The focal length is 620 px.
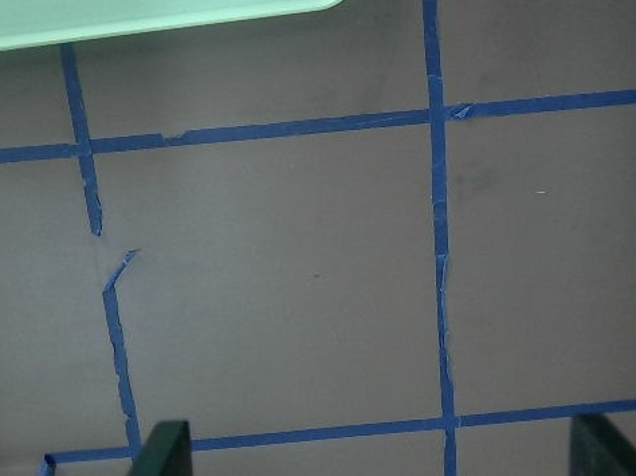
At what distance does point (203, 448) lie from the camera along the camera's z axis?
49.8 cm

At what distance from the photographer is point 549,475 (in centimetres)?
50.9

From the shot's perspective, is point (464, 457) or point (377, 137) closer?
point (377, 137)

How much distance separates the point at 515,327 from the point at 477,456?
0.113m

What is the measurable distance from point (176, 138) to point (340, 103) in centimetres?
11.5

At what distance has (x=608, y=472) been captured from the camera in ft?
0.415

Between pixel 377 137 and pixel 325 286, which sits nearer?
pixel 377 137

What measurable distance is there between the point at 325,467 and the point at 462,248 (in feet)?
0.678

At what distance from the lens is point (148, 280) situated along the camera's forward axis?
458 millimetres

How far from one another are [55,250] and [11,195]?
0.159 ft

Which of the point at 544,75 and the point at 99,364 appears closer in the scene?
the point at 544,75

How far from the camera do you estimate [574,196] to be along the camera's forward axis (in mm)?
443

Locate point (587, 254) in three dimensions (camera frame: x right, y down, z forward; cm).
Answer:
(19.8, 1.2, 45.6)

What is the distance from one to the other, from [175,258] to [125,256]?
0.035 m

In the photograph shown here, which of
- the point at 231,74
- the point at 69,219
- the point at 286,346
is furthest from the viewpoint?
the point at 286,346

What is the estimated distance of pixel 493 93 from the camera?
1.383ft

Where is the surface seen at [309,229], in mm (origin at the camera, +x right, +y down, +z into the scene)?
(-6, -6, 448)

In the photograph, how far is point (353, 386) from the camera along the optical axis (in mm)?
484

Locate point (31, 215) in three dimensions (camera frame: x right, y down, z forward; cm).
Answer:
(-20.2, -1.6, 44.3)

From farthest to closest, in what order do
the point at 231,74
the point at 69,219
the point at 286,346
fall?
1. the point at 286,346
2. the point at 69,219
3. the point at 231,74

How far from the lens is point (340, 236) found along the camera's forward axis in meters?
0.449

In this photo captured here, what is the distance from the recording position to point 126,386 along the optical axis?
48.2cm
